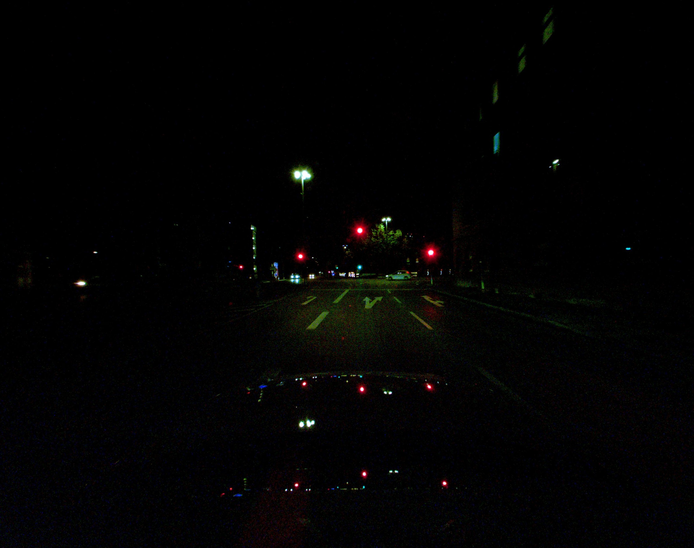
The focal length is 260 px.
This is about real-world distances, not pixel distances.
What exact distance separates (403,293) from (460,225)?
7.25 m

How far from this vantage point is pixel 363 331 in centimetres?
681

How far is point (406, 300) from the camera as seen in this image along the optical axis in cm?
1370

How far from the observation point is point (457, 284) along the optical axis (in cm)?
2111

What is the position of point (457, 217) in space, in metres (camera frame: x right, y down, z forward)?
(8.42, -4.26, 20.62)

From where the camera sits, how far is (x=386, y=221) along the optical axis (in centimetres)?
5523

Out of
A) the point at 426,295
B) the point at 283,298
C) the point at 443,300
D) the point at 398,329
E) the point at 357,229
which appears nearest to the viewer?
the point at 398,329

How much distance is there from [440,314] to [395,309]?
6.08 feet

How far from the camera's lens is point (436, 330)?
6.85m

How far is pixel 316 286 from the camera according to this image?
27.6 meters

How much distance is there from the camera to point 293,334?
654 cm

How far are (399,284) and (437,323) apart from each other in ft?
72.9

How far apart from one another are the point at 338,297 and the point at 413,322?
8342 millimetres

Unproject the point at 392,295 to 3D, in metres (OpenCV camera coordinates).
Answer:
(2.57, 1.47, 16.53)

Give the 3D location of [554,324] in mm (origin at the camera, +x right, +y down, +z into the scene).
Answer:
(5445, 1390, 6969)

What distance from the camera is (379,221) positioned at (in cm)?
5805

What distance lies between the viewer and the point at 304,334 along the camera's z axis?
21.8 ft

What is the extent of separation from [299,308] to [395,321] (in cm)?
493

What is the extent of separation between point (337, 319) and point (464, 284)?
1429 centimetres

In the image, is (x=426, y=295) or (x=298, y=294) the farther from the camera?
(x=298, y=294)

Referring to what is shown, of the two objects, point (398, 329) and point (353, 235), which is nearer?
point (398, 329)

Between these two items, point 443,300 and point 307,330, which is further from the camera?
point 443,300

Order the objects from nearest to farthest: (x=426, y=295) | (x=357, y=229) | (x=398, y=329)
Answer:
1. (x=398, y=329)
2. (x=426, y=295)
3. (x=357, y=229)
